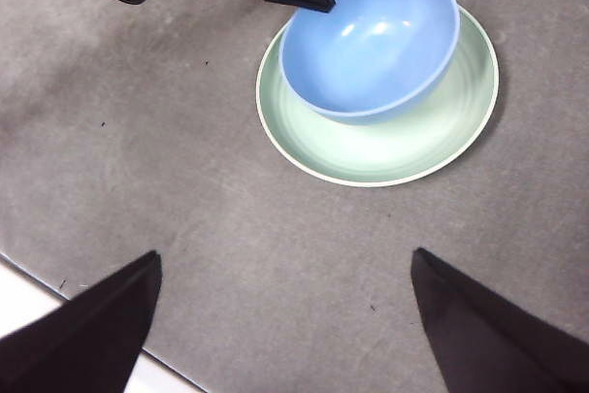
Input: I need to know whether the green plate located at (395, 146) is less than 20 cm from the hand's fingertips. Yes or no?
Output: no
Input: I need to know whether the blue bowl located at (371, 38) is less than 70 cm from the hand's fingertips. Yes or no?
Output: yes
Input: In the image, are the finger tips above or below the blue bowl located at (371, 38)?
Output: below
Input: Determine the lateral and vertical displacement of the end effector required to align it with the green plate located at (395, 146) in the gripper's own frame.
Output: 9.0 cm to the right and 4.9 cm down
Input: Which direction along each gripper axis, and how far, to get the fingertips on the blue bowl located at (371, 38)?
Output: 7.6 cm to the right, 3.1 cm up and 30.2 cm forward
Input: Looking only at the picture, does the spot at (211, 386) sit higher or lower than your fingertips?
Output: lower
